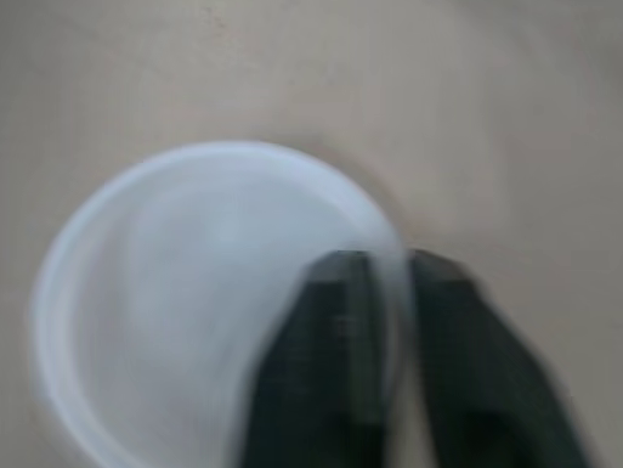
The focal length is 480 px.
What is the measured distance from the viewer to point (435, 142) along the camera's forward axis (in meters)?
0.117

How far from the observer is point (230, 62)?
12.6cm

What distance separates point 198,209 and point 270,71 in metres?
0.046

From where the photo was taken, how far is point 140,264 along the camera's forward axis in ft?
0.321

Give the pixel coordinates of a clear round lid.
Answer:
[168,331]

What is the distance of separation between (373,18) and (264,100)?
1.60 inches

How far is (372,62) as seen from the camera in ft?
0.413

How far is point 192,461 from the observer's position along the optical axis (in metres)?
0.087

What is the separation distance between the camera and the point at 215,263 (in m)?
0.099

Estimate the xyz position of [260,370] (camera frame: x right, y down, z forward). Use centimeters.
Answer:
(-0.7, 1.9, 6.9)

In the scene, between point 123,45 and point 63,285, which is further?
point 123,45

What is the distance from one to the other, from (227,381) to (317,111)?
6.7 centimetres

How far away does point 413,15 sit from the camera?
0.432 ft

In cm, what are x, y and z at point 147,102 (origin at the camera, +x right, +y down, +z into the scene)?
(-4.1, -3.3, 12.1)

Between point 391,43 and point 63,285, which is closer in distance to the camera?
point 63,285

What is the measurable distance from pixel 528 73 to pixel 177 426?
0.121 meters

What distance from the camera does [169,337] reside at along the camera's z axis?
9.5cm
